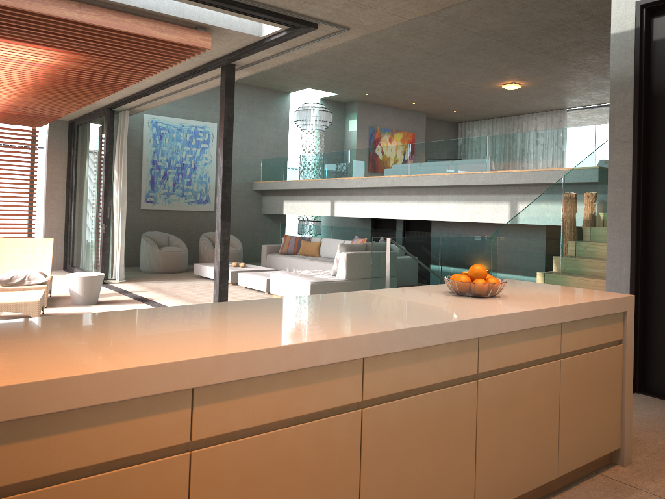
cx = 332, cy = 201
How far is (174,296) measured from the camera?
8345 millimetres

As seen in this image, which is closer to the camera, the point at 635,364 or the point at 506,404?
the point at 506,404

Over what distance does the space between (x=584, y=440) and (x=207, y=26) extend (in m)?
4.36

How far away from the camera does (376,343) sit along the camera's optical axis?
6.36 feet

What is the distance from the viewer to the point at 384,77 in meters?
12.7

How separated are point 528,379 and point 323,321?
1045mm

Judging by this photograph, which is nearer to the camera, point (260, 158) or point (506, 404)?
point (506, 404)

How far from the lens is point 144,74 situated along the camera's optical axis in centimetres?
635

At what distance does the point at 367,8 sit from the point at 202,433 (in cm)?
381

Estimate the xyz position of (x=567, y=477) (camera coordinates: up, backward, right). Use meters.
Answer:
(-1.35, -2.81, 1.15)

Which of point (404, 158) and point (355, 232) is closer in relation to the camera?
point (404, 158)

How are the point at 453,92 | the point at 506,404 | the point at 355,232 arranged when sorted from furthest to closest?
the point at 453,92, the point at 355,232, the point at 506,404

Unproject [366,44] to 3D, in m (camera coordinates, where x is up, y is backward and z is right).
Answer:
(2.80, -10.25, 0.61)

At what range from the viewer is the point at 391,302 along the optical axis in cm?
260

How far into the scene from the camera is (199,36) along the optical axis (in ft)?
17.0

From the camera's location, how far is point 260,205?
46.5ft

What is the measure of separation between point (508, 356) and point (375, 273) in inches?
206

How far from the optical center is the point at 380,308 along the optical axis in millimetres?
2429

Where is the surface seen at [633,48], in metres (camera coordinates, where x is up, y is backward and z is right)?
(1.17, -4.41, 2.31)

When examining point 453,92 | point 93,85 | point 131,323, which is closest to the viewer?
point 131,323

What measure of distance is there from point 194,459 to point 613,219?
3.93 metres

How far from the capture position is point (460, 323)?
2.21m

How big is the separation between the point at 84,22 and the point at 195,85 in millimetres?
3070
